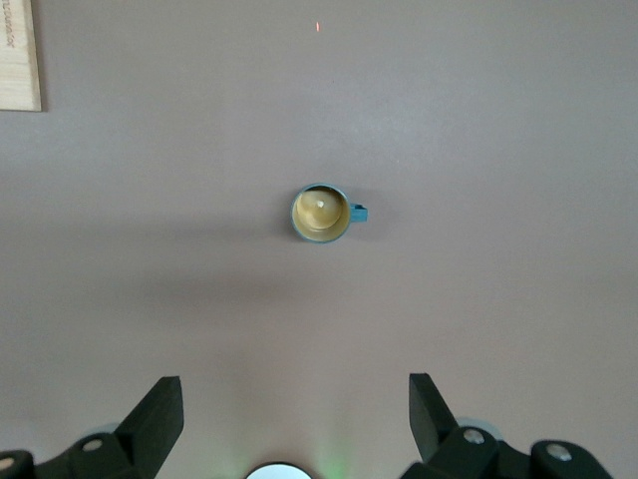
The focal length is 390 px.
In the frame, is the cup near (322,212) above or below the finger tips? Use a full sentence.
In the frame, the cup near (322,212) is above the finger tips.
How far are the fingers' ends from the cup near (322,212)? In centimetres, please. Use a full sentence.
Right now, the cup near (322,212) is 45.0 cm from the gripper tips.
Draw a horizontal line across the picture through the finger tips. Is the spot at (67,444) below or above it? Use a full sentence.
The spot at (67,444) appears below the finger tips in the picture.
